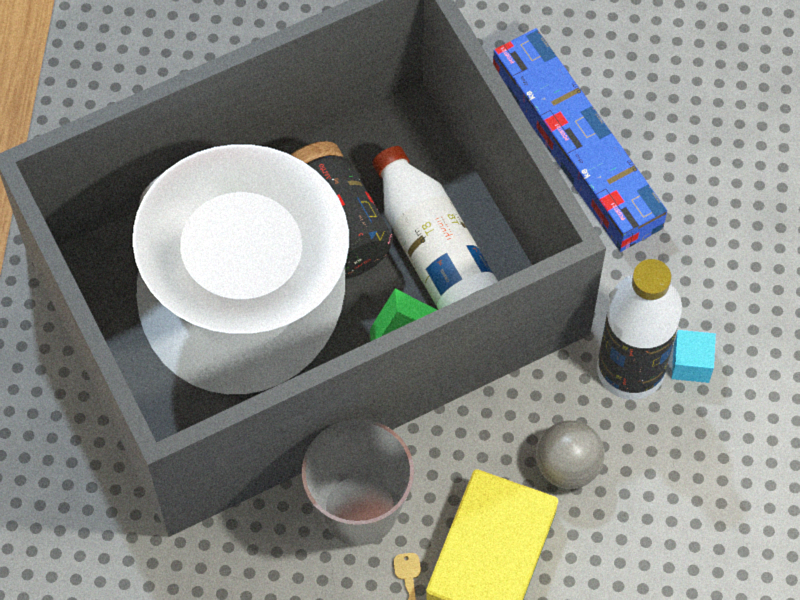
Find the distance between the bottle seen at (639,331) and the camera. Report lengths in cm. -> 182
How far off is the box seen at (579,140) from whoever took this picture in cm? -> 200
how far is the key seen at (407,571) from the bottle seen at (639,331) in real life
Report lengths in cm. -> 28
